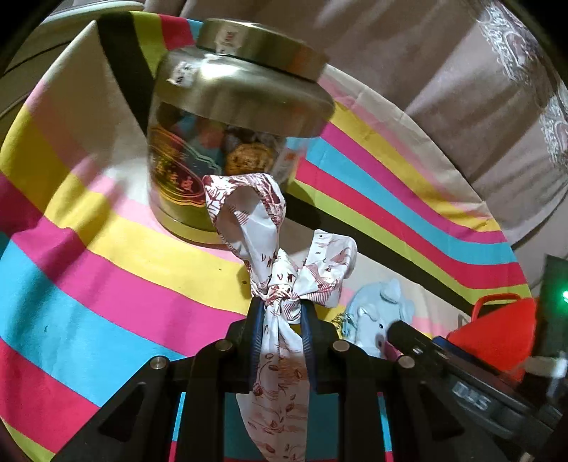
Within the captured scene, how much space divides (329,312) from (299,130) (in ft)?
0.511

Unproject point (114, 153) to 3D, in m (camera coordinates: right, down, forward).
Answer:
(-0.163, -0.089, 0.156)

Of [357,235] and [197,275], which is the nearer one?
[197,275]

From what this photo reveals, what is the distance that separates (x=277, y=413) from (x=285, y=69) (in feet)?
0.635

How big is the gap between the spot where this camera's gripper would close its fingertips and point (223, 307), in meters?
0.053

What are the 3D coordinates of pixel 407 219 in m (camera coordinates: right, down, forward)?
(0.272, -0.053, 0.410)

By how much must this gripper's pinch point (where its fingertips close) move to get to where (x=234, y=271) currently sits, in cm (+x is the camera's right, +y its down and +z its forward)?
(-3.7, -1.2, 5.0)

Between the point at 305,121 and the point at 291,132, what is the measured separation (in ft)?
0.038

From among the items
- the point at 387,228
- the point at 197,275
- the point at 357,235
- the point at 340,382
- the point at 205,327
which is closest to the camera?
the point at 340,382

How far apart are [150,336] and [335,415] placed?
0.156 meters

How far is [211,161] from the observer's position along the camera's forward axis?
12.0cm

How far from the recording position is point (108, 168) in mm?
155

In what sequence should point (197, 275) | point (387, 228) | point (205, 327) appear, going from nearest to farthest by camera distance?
1. point (205, 327)
2. point (197, 275)
3. point (387, 228)

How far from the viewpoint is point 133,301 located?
12.9cm

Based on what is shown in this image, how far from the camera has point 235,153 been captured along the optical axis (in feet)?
0.384

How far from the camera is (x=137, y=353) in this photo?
110 millimetres

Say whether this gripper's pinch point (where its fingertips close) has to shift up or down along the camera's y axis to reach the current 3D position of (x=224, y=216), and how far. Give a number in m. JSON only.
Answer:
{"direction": "up", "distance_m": 0.048}

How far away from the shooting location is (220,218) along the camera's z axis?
3.91 inches

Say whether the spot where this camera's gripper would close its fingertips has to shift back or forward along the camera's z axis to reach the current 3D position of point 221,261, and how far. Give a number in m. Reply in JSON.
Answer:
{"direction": "forward", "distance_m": 0.051}

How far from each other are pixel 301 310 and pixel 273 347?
24 millimetres

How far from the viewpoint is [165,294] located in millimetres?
144

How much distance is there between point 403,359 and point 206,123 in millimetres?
143

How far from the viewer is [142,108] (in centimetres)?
15.7

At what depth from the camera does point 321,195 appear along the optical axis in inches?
12.14

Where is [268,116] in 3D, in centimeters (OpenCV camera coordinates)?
(-0.6, -6.8, 10.3)

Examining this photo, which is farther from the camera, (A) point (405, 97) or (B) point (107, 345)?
(A) point (405, 97)

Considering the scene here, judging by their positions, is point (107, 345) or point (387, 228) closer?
point (107, 345)
